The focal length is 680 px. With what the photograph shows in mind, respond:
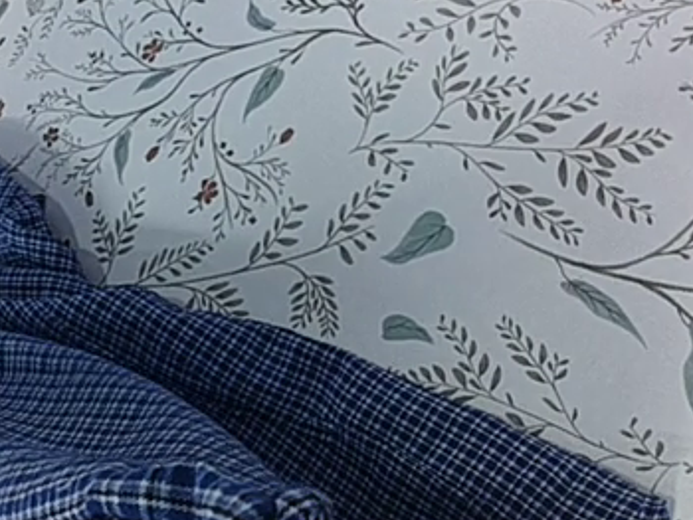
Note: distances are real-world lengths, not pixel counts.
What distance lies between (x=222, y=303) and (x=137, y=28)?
0.189m

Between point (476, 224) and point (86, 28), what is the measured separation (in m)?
0.294

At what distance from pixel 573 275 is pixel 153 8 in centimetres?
29.0

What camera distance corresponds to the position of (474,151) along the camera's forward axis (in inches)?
11.25

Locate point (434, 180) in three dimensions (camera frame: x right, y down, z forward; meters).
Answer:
(0.038, -0.034, 0.291)

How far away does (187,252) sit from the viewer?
33.6 cm

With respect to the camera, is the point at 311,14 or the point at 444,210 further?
the point at 311,14

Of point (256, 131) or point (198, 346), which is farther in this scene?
point (256, 131)

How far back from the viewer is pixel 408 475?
0.841 ft

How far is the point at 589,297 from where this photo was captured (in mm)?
255

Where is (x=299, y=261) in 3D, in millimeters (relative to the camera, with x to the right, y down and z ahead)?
(-21, 1, 309)

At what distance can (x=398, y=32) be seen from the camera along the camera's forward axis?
12.25 inches

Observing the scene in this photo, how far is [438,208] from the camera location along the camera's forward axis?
28.7 centimetres

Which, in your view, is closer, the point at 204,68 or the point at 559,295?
the point at 559,295

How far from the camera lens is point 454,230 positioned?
283 mm

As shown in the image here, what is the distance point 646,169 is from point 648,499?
0.128 meters

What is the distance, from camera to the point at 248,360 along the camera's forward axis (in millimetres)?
292
